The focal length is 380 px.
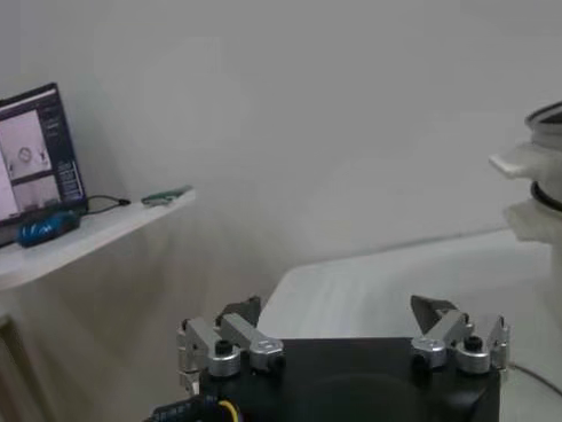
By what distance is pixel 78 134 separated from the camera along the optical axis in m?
0.876

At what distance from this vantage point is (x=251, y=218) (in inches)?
31.17

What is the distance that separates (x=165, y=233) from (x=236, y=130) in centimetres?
29.4

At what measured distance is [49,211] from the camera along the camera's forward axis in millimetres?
819

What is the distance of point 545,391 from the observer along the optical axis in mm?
294

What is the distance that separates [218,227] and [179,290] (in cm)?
19.7

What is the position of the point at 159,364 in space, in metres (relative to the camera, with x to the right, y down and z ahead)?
(-0.306, 0.388, 0.981)

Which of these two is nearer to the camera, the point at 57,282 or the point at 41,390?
the point at 57,282

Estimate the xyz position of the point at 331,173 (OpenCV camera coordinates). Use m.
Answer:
(0.097, -0.070, 0.713)

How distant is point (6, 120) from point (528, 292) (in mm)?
1001

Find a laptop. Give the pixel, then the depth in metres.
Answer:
(9, 155), 0.841 metres

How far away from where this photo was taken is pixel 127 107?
2.682ft

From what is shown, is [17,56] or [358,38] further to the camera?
[17,56]

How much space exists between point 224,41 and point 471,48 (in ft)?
1.413

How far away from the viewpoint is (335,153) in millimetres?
700

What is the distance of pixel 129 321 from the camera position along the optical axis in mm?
975

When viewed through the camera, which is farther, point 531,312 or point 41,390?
point 41,390

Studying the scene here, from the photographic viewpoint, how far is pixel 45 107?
795 millimetres
